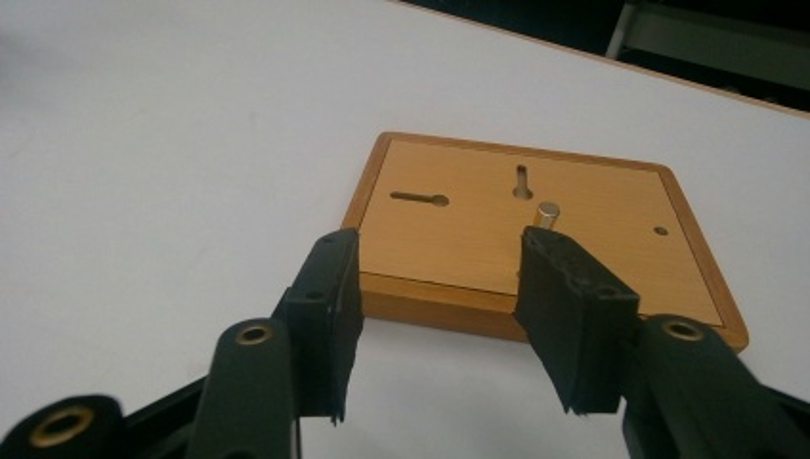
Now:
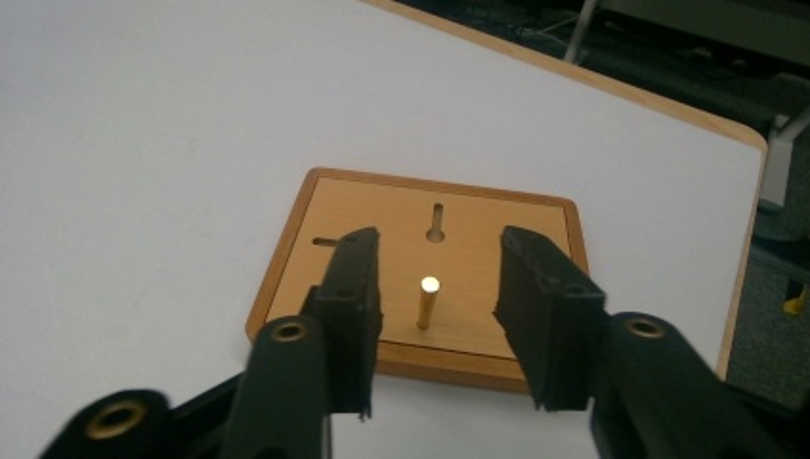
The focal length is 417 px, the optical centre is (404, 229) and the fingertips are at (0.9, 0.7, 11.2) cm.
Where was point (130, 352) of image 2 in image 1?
[189, 302]
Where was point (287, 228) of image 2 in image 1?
[362, 183]
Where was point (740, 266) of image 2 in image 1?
out of view
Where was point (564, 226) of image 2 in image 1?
[663, 189]
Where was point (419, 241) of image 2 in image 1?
[504, 199]
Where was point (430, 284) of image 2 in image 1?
[547, 211]
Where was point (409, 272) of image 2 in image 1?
[498, 226]
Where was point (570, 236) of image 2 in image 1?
[671, 197]
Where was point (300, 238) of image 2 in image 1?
[377, 192]
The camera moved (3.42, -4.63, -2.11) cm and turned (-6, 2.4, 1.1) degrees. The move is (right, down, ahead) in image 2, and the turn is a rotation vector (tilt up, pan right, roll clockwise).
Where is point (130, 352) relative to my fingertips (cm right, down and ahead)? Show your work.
In image 1: (189, 302)
Lens distortion: small
Without the rotation = (189, 302) rotated by (6, -2.4, -1.1) degrees = (171, 263)
Parallax in y = 263 - 352 = -89 px
Pixels from centre = 263 - 229 = 34 px
Depth = (focal length × move down - pixels from centre × move ahead) / parallax = (417 × (-4.63) - 34 × (-2.11)) / (-89) = (-1930.71 - (-71.74)) / (-89) = -1858.97 / (-89) = 20.9 cm
Right of the camera ≈ -13.9 cm
Down from the camera ≈ 6.3 cm
From the fingertips = (right, down, depth) - fingertips = (-13.9, 6.3, 20.9) - (0.9, 0.7, 11.2) = (-14.8, 5.6, 9.7) cm
Between the fingers? no
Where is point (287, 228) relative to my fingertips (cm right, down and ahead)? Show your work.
In image 1: (362, 183)
Lens distortion: small
Without the rotation = (362, 183) rotated by (6, -2.4, -1.1) degrees = (342, 139)
Parallax in y = 139 - 228 = -89 px
Pixels from centre = 139 - 229 = -90 px
Depth = (focal length × move down - pixels from centre × move ahead) / parallax = (417 × (-4.63) - (-90) × (-2.11)) / (-89) = (-1930.71 - 189.9) / (-89) = -2120.61 / (-89) = 23.8 cm
Right of the camera = (x - centre x) × depth / focal length = (287 - 404) × 23.8 / 417 = -6.7 cm
Down from the camera = (y - centre y) × depth / focal length = (228 - 229) × 23.8 / 417 = -0.1 cm
From the fingertips = (right, down, depth) - fingertips = (-6.7, -0.1, 23.8) - (0.9, 0.7, 11.2) = (-7.6, -0.8, 12.6) cm
Between the fingers? no
